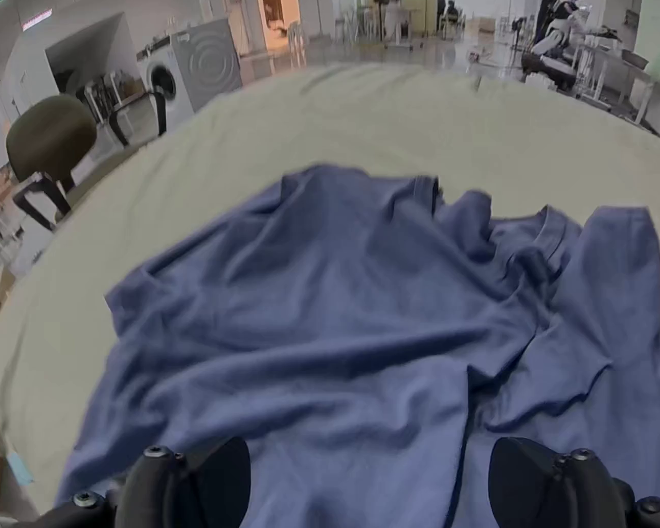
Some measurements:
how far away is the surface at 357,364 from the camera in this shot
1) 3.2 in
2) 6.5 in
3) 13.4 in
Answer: 2
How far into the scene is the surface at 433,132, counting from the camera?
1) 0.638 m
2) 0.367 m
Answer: 2
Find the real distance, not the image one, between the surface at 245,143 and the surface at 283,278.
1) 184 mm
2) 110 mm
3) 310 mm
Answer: 3
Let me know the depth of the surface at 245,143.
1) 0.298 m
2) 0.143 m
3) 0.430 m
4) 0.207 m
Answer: 3
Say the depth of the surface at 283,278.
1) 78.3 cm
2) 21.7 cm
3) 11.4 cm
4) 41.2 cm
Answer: 2
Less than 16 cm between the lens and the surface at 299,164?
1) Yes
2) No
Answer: 2
